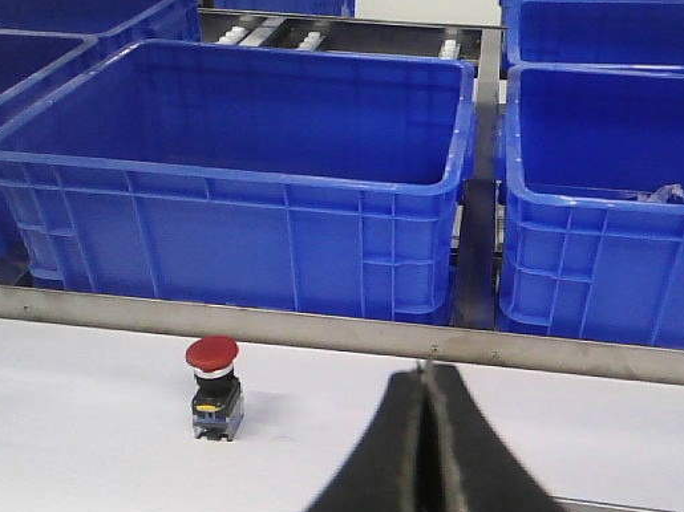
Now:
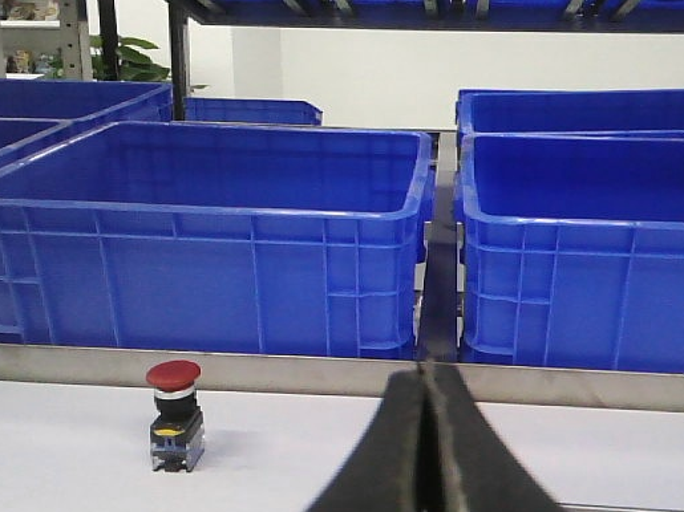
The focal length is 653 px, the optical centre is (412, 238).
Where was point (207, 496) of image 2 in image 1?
[248, 470]
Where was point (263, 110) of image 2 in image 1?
out of view
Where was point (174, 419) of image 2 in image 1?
[214, 394]
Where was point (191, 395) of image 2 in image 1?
[230, 373]
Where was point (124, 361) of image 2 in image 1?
[163, 311]
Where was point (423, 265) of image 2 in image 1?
[460, 209]
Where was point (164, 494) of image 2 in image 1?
[206, 465]
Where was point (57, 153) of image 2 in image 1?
[86, 84]
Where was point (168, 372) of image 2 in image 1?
[207, 352]
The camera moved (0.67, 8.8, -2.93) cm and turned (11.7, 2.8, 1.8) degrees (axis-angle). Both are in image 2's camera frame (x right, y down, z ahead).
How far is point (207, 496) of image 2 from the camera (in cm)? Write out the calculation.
Same point in image 1: (248, 470)
Lens distortion: small
Without the rotation = (248, 470) rotated by (-11.7, -2.8, -1.8) degrees = (205, 646)
Parallax in y = 646 - 496 = 150 px
Pixels from centre = 646 - 238 = 408 px
Depth = (focal length * move down - pixels from centre * move ahead) / parallax = (653 * 8.8 - 408 * (-2.93)) / 150 = (5746.4 - (-1195.44)) / 150 = 6941.84 / 150 = 46.3 cm
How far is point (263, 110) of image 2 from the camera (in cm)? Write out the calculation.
Same point in image 1: out of view, so can't triangulate
Depth: about 218.1 cm
